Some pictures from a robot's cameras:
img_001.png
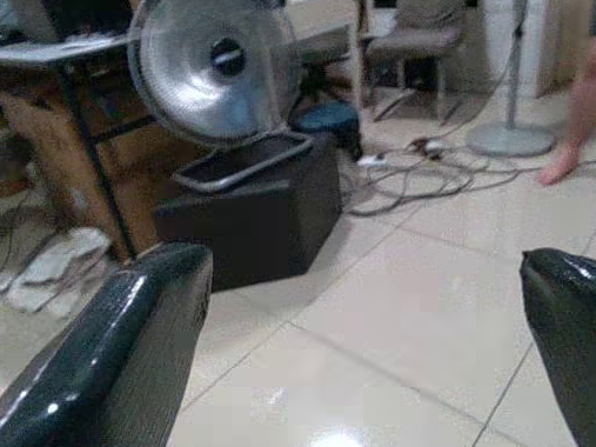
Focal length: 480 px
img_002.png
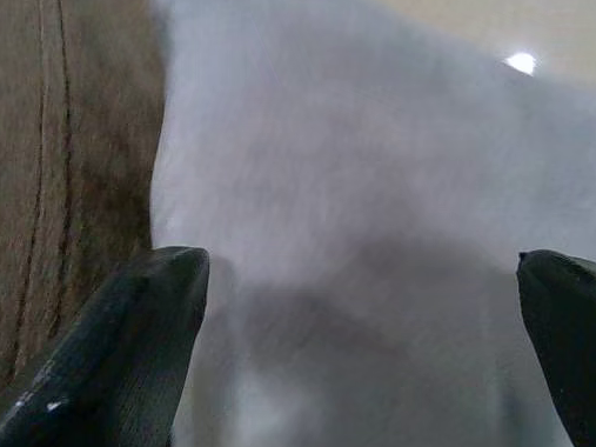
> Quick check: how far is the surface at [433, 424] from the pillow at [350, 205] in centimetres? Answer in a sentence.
The straight-line distance between the surface at [433, 424] and the pillow at [350, 205] is 5.5 centimetres.
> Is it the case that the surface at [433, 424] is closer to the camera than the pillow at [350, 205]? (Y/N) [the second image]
Y
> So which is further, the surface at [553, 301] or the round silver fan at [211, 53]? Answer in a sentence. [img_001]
Of the surface at [553, 301] and the round silver fan at [211, 53], the one farther from the camera is the round silver fan at [211, 53].
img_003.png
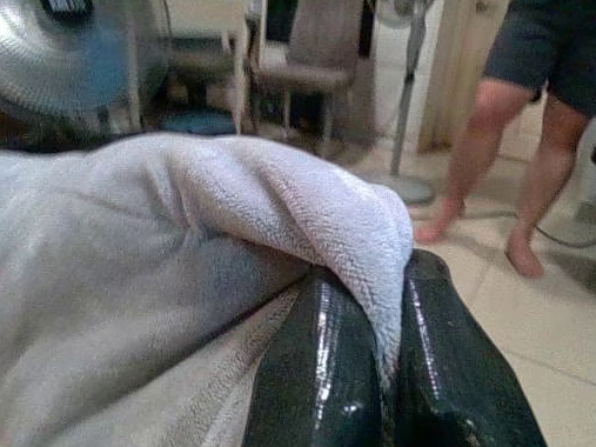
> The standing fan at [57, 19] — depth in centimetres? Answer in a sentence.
The image puts the standing fan at [57, 19] at a depth of 89.7 centimetres.
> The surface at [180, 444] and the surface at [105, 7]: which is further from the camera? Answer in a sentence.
As for the surface at [180, 444] and the surface at [105, 7], the farther away is the surface at [105, 7].
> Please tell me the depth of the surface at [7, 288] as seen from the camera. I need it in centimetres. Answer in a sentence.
The range from the camera to the surface at [7, 288] is 15.4 centimetres.
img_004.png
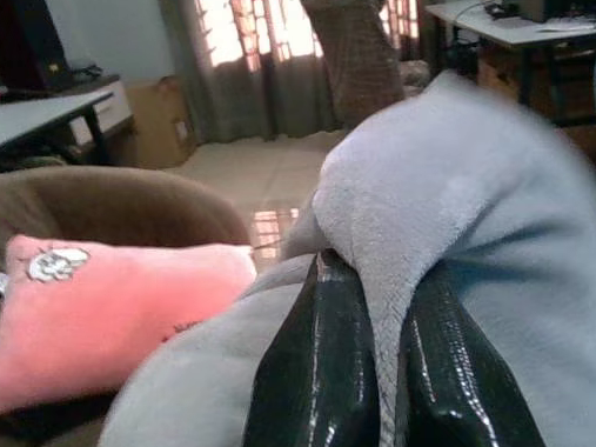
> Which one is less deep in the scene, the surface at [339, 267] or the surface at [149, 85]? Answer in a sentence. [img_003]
Comparing the surface at [339, 267] and the surface at [149, 85], the smaller distance from the camera belongs to the surface at [339, 267].
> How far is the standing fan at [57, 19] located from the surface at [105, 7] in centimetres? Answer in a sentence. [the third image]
The surface at [105, 7] lies at a distance from the standing fan at [57, 19] of about 10.2 centimetres.
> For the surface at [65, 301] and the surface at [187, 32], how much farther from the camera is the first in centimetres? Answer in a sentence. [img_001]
Behind the surface at [187, 32], at a greater camera distance, sits the surface at [65, 301], by 22.5 centimetres.
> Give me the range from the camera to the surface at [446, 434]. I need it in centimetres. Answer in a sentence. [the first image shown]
The distance between the lens and the surface at [446, 434] is 90.0 centimetres.
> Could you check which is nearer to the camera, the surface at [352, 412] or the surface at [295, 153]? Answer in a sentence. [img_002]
Depth-wise, of the surface at [352, 412] and the surface at [295, 153], the nearer is the surface at [352, 412].
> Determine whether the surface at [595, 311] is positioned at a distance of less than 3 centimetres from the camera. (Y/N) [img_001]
N
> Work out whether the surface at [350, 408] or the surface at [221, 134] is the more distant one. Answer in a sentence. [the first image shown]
For the surface at [350, 408] versus the surface at [221, 134], the deeper object is the surface at [221, 134].
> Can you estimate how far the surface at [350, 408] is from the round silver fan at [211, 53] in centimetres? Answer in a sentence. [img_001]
The distance of the round silver fan at [211, 53] from the surface at [350, 408] is about 87.7 centimetres.
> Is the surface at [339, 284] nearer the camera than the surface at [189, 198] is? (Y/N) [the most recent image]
Y
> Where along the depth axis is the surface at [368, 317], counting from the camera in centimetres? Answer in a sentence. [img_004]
As far as I can tell, the surface at [368, 317] is 7.1 centimetres from the camera.
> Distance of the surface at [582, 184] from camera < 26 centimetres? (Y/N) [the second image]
Y
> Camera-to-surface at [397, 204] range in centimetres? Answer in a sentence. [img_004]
The surface at [397, 204] is at a depth of 8.6 centimetres.
